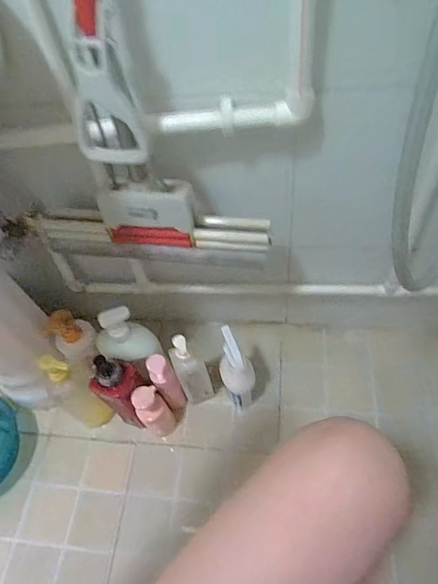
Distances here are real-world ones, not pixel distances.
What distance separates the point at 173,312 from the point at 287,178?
0.486 m

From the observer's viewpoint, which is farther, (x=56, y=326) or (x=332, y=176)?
(x=56, y=326)

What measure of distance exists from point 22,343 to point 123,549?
430mm

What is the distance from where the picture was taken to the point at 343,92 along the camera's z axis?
1.697ft

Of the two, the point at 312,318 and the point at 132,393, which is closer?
the point at 132,393

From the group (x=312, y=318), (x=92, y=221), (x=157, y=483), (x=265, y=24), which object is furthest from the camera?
(x=312, y=318)

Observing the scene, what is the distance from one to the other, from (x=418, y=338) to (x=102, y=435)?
0.730 metres

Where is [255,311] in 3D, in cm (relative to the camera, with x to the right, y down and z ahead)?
(9.1, 4.9, 103.4)

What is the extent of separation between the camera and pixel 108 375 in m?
0.725

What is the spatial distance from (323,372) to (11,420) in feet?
2.276

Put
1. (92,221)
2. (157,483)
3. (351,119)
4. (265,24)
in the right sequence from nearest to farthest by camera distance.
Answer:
(265,24), (351,119), (92,221), (157,483)

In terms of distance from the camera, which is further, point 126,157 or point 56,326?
point 56,326

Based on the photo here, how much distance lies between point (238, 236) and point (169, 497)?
1.725ft

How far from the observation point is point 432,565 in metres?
0.705

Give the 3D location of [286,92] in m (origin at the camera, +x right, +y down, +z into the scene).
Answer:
(0.081, -0.241, 0.495)

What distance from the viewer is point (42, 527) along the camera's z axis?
0.788 m

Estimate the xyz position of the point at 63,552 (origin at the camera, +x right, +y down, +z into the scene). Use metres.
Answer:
(-0.290, 0.485, 0.762)

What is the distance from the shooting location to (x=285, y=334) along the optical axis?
989mm

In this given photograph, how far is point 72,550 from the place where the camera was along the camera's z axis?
76.2 centimetres

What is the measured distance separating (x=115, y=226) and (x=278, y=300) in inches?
19.48

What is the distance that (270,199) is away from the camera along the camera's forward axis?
0.674 meters

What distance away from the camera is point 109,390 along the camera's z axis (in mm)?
741

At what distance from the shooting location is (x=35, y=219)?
0.697 meters
